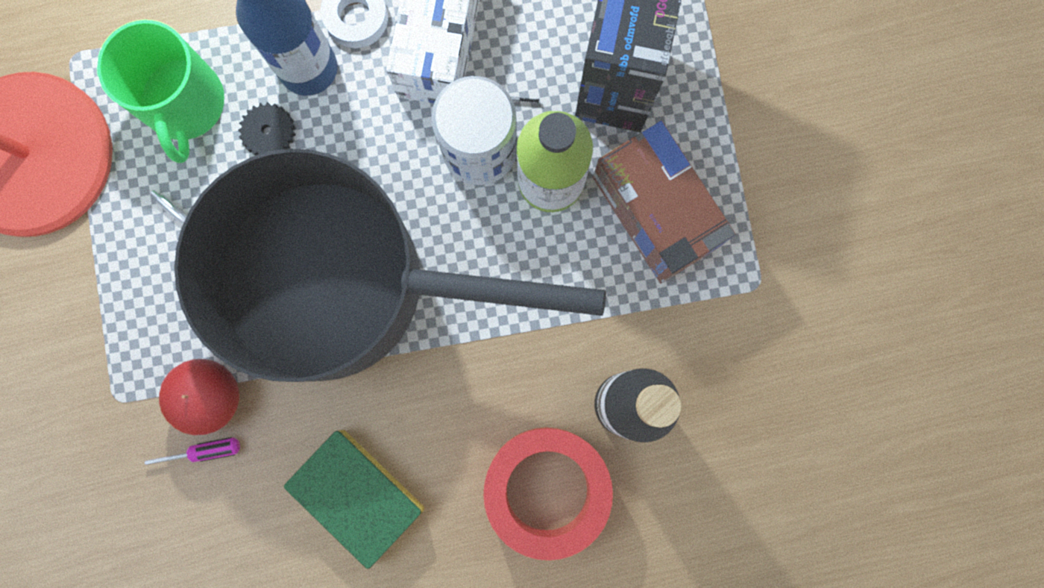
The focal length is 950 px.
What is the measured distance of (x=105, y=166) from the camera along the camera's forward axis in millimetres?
920

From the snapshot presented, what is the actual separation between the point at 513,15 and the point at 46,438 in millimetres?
610

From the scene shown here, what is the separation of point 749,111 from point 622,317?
0.791 ft

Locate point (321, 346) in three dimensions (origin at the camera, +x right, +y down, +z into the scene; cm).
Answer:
(-19.2, 5.0, 91.0)

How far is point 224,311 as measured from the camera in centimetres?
90.6

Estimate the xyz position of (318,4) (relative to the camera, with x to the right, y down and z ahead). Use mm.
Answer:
(-204, -289, 953)

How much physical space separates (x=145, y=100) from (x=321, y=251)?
0.761ft

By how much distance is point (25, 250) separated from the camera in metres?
0.926

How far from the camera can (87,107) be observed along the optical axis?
92.2cm

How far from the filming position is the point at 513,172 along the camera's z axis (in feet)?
3.059

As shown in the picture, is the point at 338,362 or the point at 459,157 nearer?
the point at 459,157

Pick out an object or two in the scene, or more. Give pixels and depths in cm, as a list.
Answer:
- plug [169,207]: 91.8 cm
- box [661,201]: 85.2 cm

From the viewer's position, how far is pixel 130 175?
933mm

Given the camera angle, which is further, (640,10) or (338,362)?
(338,362)

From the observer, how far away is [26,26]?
95.1cm

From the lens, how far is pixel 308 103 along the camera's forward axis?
37.03 inches

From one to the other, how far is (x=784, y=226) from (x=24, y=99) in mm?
748

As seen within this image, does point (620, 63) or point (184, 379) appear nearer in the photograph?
point (620, 63)
